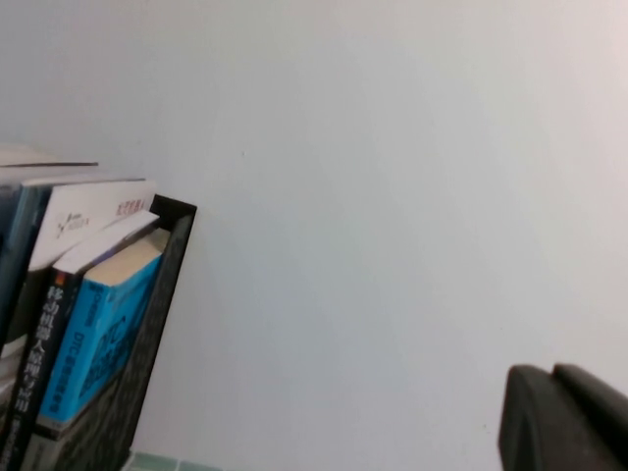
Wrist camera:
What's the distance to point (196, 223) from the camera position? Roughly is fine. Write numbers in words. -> Five hundred fifty-two millimetres.
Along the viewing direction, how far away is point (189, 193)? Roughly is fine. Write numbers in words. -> Five hundred forty-six millimetres.
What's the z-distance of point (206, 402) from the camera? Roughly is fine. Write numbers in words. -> Five hundred eighty-six millimetres.
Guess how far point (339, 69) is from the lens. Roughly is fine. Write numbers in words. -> Five hundred twenty-eight millimetres.
